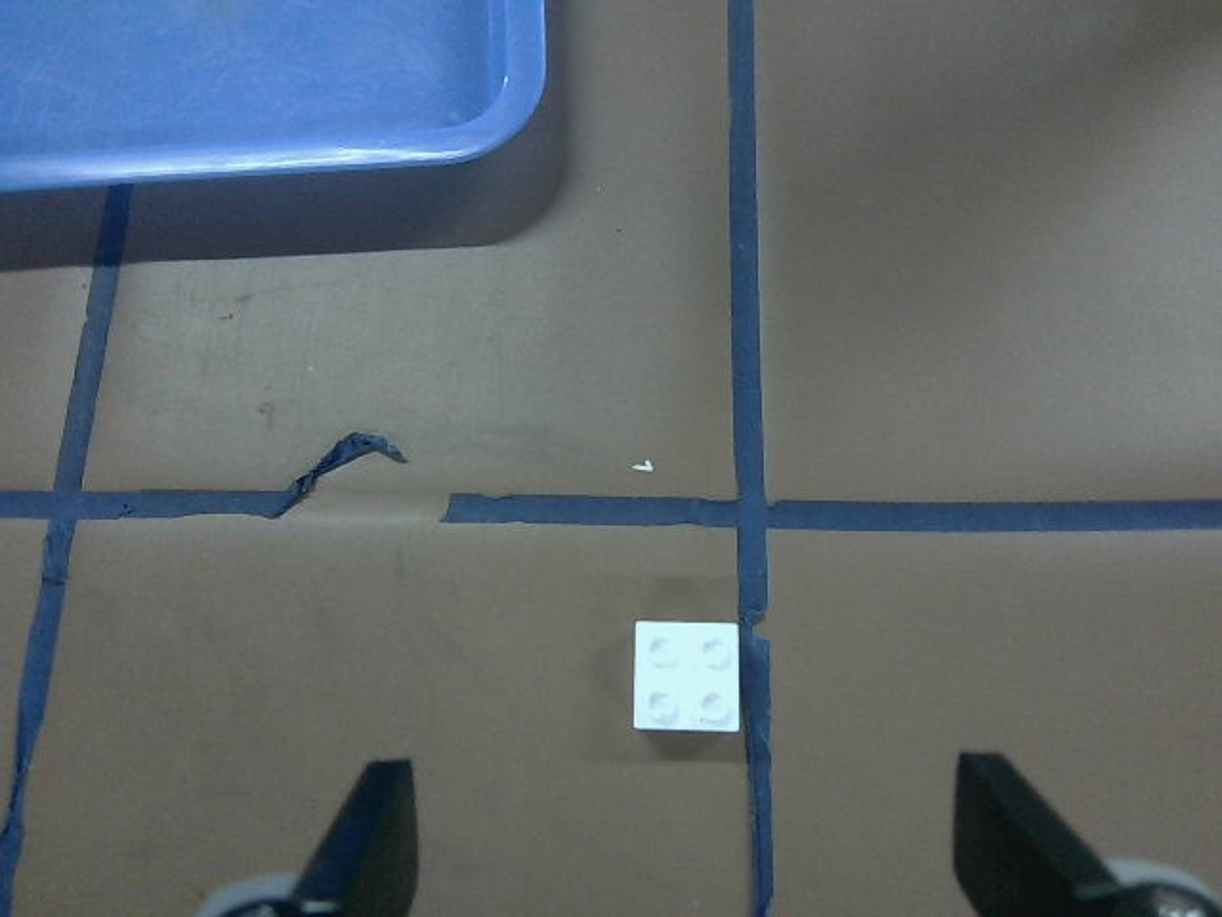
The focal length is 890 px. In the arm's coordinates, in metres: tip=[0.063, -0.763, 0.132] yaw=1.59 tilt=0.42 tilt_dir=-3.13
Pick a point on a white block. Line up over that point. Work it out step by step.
White block: pixel (684, 682)
Spot straight below the gripper: (656, 762)
Offset right in the image ≈ 0.008 m
Offset up in the image ≈ 0.024 m
Image right, in the arm's axes = (cos(yaw), sin(yaw)) = (cos(1.59), sin(1.59)) = (-0.019, 1.000)
Image up, in the arm's axes = (-sin(yaw), cos(yaw)) = (-1.000, -0.019)
Move = offset right × image right + offset up × image up = 0.008 × (-0.019, 1.000) + 0.024 × (-1.000, -0.019) = (-0.024, 0.008) m
Goal = tip + move = (0.063, -0.763) + (-0.024, 0.008) = (0.039, -0.755) m
Distance to move = √((-0.024)² + 0.008²) = 0.025 m
Lined up before moving (within 0.02 m)? 0.025 ≥ 0.02, so no
